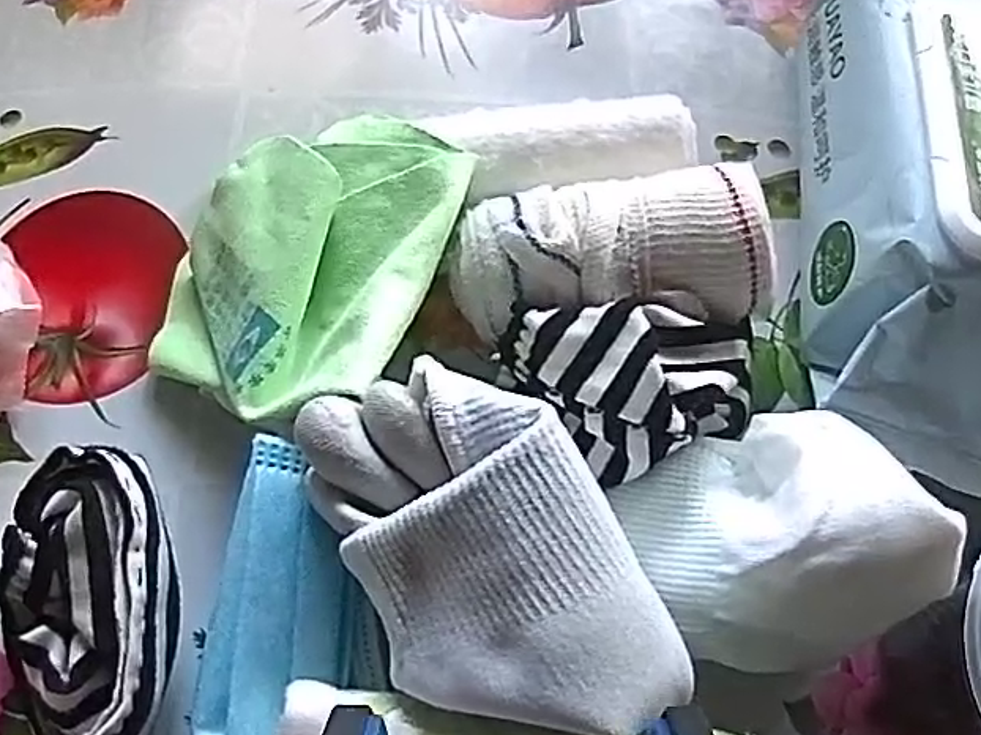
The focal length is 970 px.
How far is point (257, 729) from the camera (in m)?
0.199
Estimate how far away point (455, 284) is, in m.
0.236
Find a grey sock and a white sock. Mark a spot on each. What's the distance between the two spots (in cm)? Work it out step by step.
Grey sock: at (502, 570), depth: about 18.5 cm
White sock: at (798, 533), depth: about 20.2 cm
Offset in the image plane: about 6.4 cm
Depth offset = 20.2 - 18.5 = 1.7 cm
Straight-line distance = sqrt(offset in the image plane^2 + depth offset^2) = sqrt(6.4^2 + 1.7^2) = 6.6 cm
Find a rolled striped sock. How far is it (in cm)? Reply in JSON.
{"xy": [90, 612], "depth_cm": 20.5}
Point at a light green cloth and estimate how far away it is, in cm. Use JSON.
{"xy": [308, 248], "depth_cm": 22.9}
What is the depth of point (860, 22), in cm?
25.3
